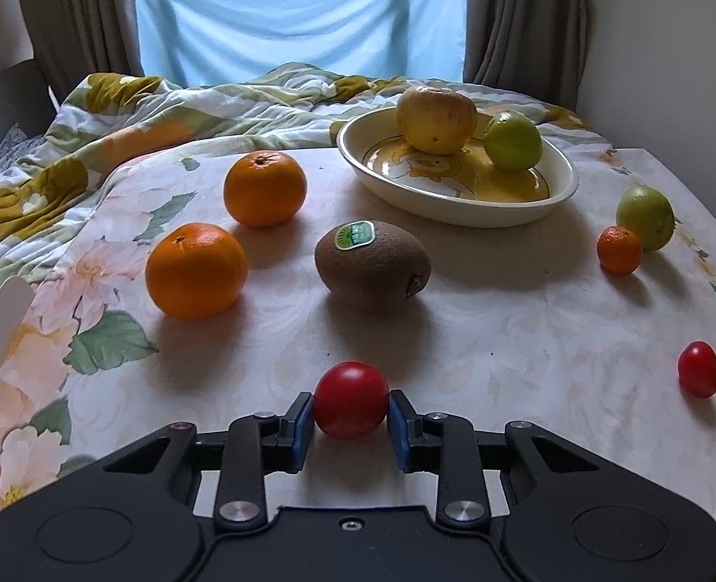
I'd like to know how much farther pixel column 225, row 67 is than pixel column 511, row 151 from where the camera is.
around 1.006 m
Tell me the distance from the camera to pixel column 404, row 167.
around 0.312 m
How far is pixel column 472, row 411 from where the picture was taken?
around 0.163 m
Out of pixel column 73, row 130 and pixel column 409, row 256, which is closer in?
pixel column 409, row 256
Checking: how far is pixel column 73, row 318 from my camera right now?
around 0.203 m
